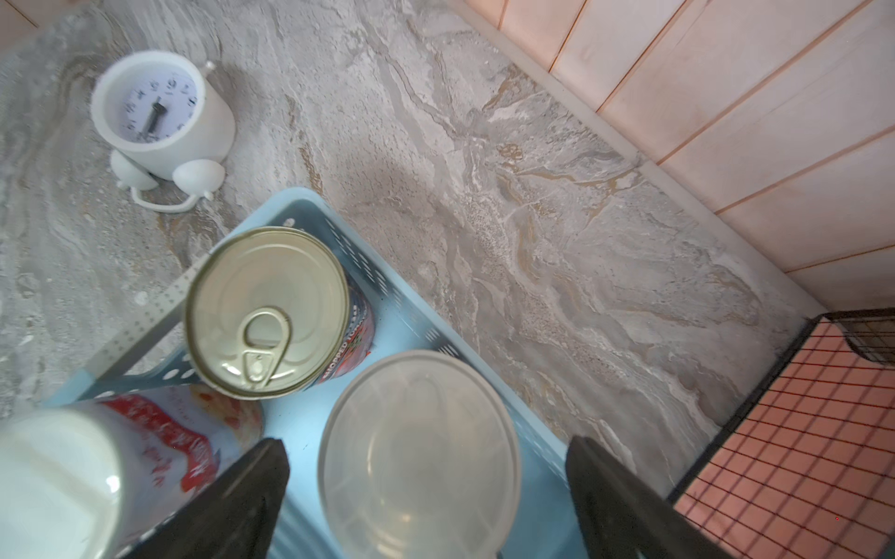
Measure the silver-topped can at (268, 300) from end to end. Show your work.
Actual span ≈ 7.3 cm
Edge pixels: (243, 233), (301, 389)
Span in the image = √((301 - 243)² + (389 - 233)²) = 166 px
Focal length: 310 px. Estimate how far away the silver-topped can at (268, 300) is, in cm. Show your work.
Depth = focal length × actual span / span in the image = 310 × 7.3 / 166 = 13.6 cm
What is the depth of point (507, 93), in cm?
30.7
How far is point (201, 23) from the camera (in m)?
0.312
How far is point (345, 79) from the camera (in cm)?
30.3
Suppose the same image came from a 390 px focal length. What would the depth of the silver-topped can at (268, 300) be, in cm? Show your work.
Depth = focal length × actual span / span in the image = 390 × 7.3 / 166 = 17.2 cm
